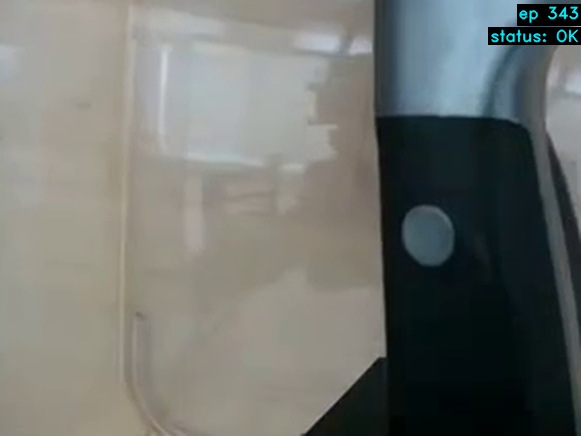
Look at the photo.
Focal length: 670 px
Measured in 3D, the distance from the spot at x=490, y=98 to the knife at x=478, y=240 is 1.4 centimeters.
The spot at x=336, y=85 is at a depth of 16.3 centimeters.
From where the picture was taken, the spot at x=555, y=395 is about 6.6 centimeters away.
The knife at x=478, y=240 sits 6.6 centimeters from the camera.
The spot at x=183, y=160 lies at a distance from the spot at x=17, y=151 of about 4.0 centimeters.
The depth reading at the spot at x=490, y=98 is 6.6 centimeters.
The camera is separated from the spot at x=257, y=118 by 16.7 centimeters.
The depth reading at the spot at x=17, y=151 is 17.7 centimeters.
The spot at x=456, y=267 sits 6.7 centimeters from the camera.
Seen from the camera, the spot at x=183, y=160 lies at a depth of 17.2 centimeters.
